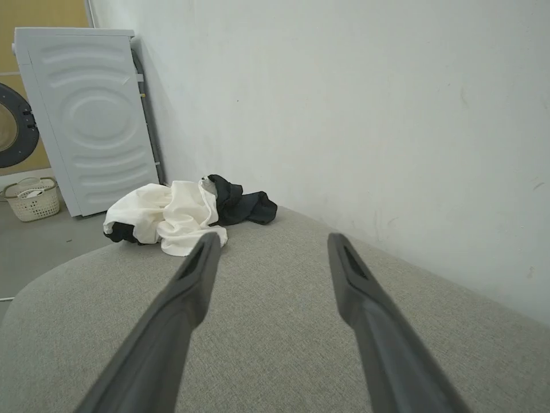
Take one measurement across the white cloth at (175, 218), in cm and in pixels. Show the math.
Physical size: about 19.1 cm
Opposite edges: (104, 226), (217, 214)
Size in pixels = sqrt((217 - 104)^2 + (226 - 214)^2) = 114 px
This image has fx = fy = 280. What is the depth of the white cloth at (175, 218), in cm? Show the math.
Depth = focal length * physical size / size in pixels = 280 * 19.1 / 114 = 46.9 cm
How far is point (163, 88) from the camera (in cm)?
134.6
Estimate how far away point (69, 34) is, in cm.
120.0
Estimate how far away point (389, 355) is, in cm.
6.4
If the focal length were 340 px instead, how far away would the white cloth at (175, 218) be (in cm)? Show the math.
Depth = focal length * physical size / size in pixels = 340 * 19.1 / 114 = 57.0 cm
